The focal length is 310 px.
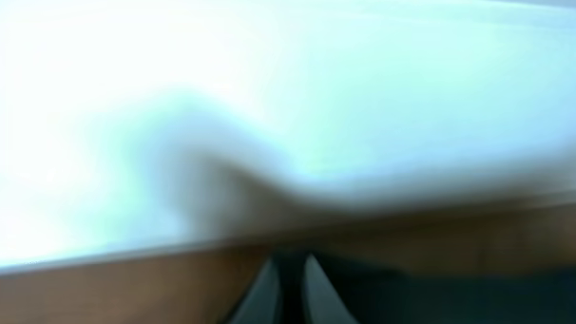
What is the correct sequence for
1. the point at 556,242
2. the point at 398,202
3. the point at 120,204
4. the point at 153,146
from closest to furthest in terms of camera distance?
the point at 153,146 < the point at 120,204 < the point at 398,202 < the point at 556,242

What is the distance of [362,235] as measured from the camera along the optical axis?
1.647 feet

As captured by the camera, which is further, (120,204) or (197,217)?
(197,217)

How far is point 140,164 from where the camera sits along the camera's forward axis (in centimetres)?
31.6

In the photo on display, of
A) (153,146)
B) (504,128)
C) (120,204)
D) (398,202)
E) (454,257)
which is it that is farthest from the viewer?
(454,257)

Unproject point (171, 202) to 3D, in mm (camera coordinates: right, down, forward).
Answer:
(-136, 48, 362)

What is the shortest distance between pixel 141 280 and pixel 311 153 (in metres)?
0.287

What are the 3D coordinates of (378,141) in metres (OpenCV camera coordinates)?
(0.105, -0.024, 0.356)

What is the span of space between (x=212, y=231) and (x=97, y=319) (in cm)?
17.0

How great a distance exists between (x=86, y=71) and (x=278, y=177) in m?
0.214

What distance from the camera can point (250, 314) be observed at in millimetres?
61

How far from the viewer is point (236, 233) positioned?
43.3cm

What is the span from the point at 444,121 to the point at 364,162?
10.5 cm

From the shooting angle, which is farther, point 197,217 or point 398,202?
point 398,202

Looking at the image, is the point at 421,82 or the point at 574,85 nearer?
the point at 421,82

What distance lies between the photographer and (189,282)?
423 mm

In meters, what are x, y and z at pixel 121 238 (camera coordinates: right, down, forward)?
(-0.210, 0.096, 0.390)

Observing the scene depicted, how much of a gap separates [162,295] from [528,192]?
1.978 ft

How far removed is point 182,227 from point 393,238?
1.085 ft

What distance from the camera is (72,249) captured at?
388mm

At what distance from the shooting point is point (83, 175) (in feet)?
1.024

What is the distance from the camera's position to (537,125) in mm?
395

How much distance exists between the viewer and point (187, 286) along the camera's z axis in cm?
41.9
